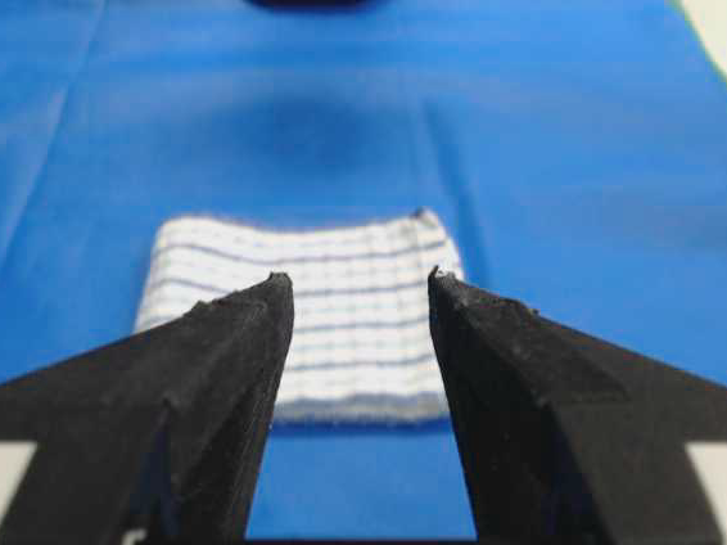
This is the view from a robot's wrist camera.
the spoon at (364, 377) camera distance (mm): No spoon in view.
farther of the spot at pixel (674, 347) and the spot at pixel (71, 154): spot at pixel (71, 154)
